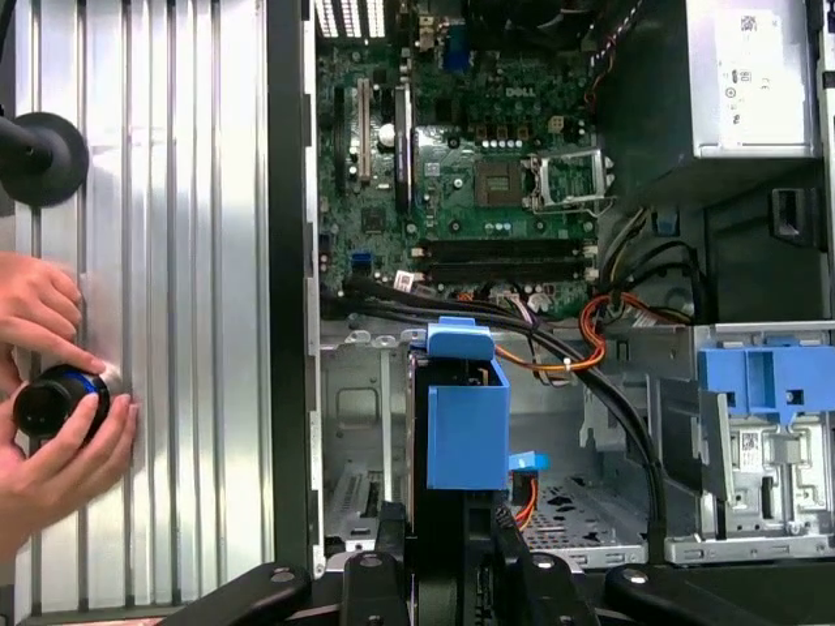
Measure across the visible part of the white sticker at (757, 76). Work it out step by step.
Actual size ≈ 4.6 cm
Edge pixels: (719, 78), (791, 75)
Size in pixels = √((791 - 719)² + (78 - 75)²) = 72 px
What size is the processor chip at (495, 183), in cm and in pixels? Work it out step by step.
Actual size ≈ 4.0 cm
Edge pixels: (475, 183), (521, 183)
Size in pixels = 521 - 475 = 46 px
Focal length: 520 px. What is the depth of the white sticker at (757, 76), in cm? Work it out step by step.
Distance = focal length · actual size / size in pixels = 520 · 4.6 / 72 = 33.2 cm
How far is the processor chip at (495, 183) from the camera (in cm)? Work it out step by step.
Distance = focal length · actual size / size in pixels = 520 · 4.0 / 46 = 45.2 cm
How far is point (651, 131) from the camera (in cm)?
36.8
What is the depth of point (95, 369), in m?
0.433
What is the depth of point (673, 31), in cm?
33.6
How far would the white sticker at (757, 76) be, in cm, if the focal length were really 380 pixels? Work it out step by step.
Distance = focal length · actual size / size in pixels = 380 · 4.6 / 72 = 24.3 cm
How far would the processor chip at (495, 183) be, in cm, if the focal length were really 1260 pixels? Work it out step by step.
Distance = focal length · actual size / size in pixels = 1260 · 4.0 / 46 = 109.6 cm
